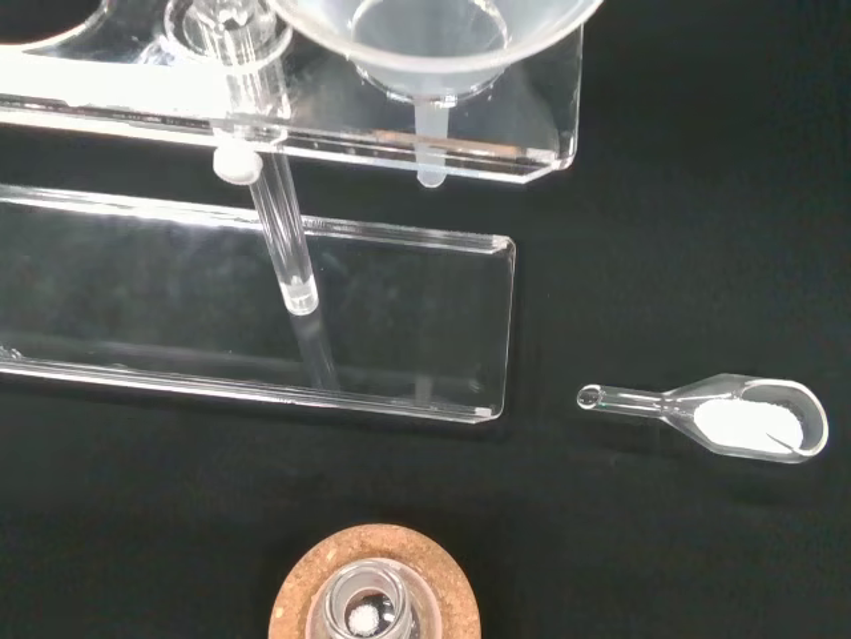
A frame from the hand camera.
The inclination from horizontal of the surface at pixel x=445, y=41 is 20°.
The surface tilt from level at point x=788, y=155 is 0°.
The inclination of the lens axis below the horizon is 64°.
